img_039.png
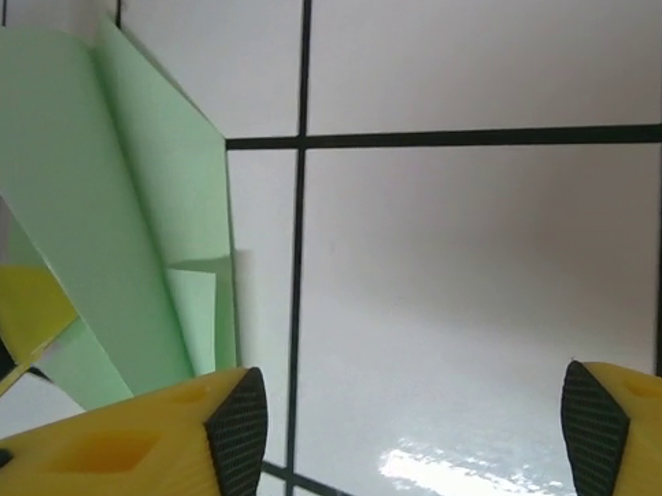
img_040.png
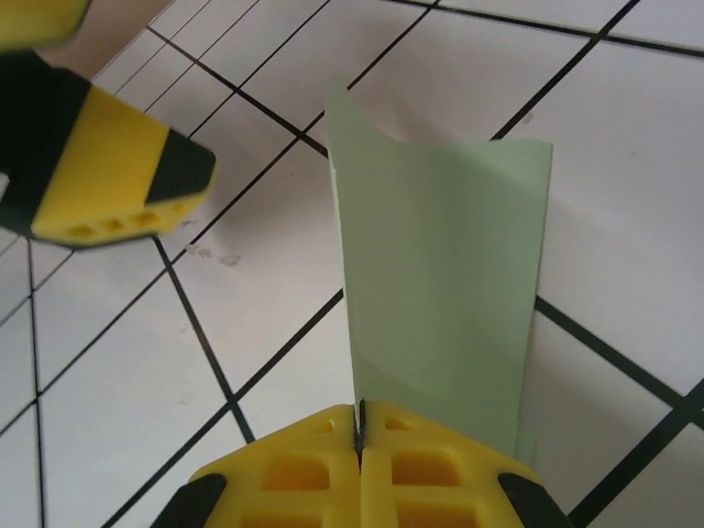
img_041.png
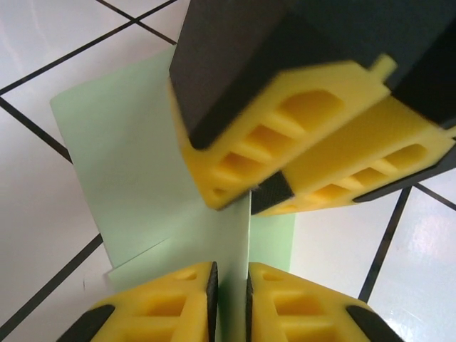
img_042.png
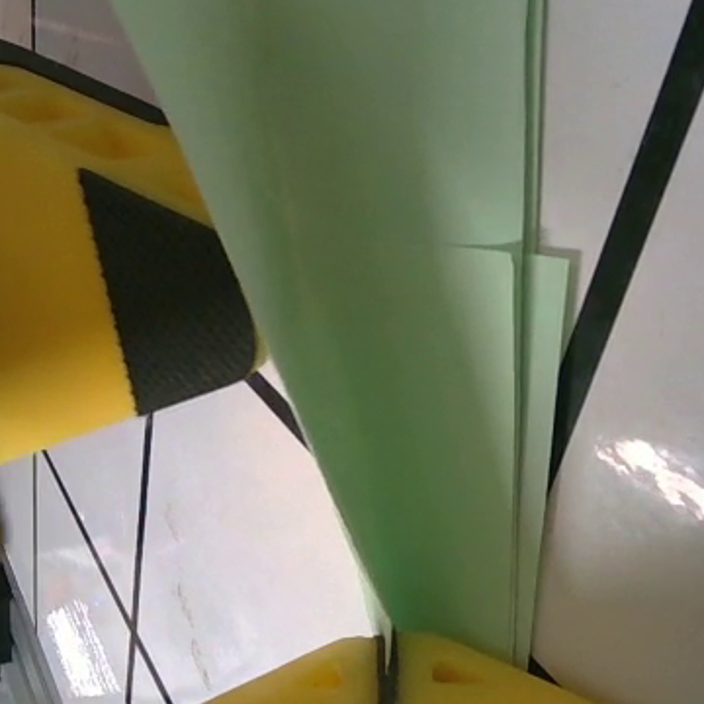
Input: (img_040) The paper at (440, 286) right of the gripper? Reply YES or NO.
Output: YES
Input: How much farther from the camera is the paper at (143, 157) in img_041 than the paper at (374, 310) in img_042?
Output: 49 mm
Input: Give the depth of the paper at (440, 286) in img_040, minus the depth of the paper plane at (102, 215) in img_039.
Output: -45 mm
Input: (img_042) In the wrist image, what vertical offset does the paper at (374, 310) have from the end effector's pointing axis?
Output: up by 42 mm
